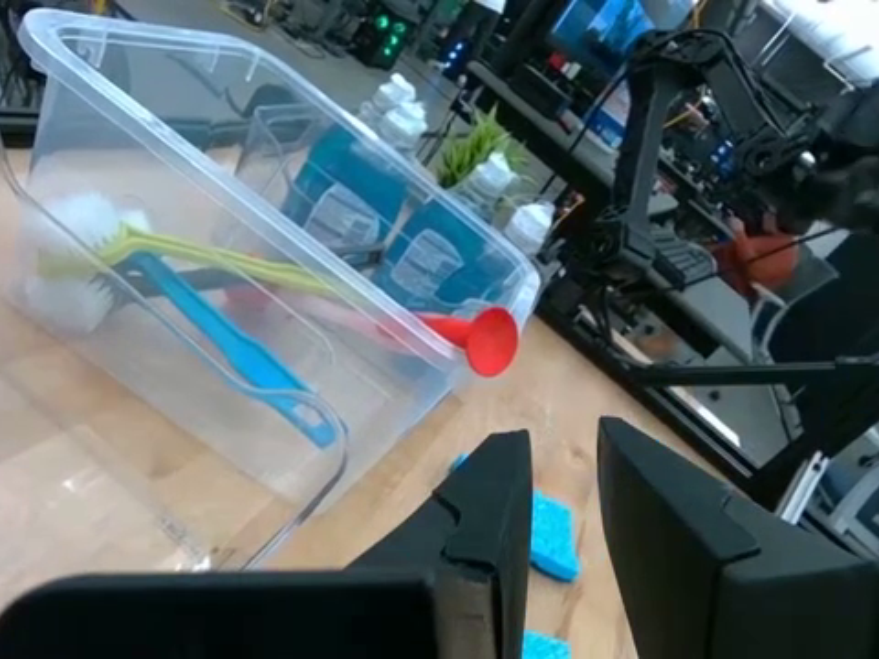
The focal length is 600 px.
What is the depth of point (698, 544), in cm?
6.2
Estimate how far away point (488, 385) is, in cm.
56.9
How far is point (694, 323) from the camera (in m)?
1.119
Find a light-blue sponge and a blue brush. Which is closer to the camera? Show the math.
Light-blue sponge: pixel (553, 546), depth ≈ 42.2 cm
Blue brush: pixel (251, 359), depth ≈ 28.9 cm
Depths: 28.9 < 42.2
Closer: blue brush
